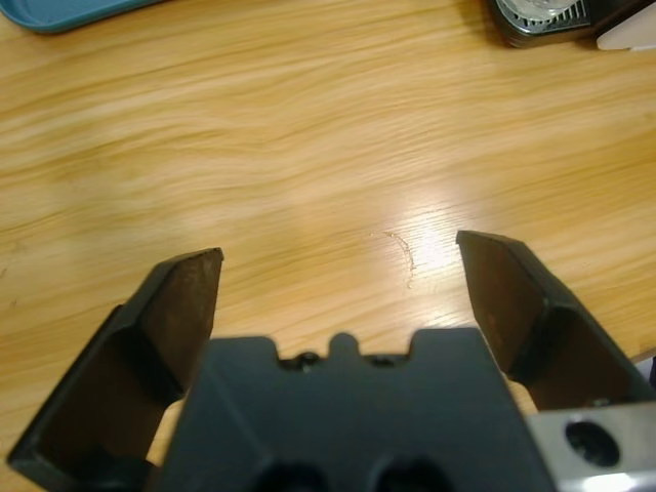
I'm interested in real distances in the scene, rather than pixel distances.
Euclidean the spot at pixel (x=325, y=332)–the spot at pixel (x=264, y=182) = 12.6cm
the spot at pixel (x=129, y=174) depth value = 21.5cm
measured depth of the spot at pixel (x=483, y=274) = 10.1cm
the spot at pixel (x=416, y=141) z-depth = 23.6cm
